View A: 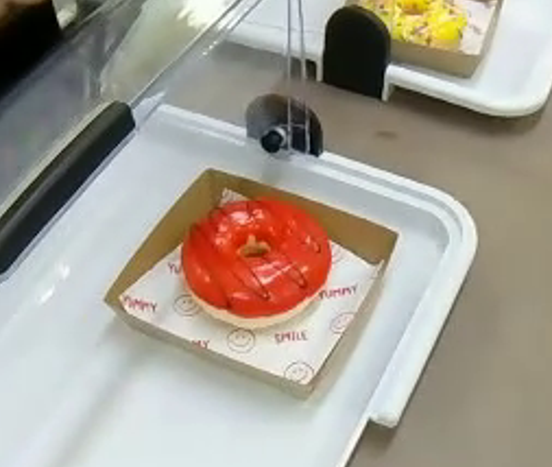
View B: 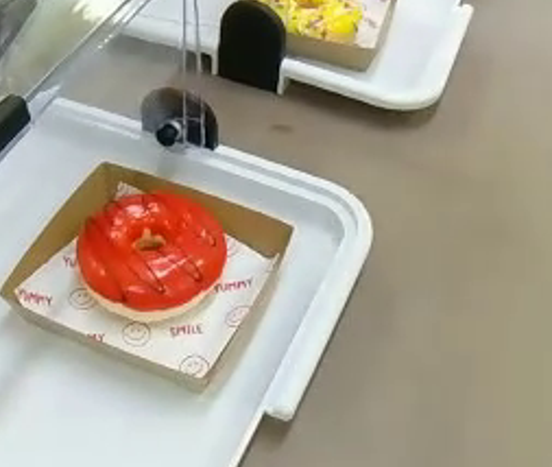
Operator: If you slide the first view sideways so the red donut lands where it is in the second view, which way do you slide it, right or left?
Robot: left
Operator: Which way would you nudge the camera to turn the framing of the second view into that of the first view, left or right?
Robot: left
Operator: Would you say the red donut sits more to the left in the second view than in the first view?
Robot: yes
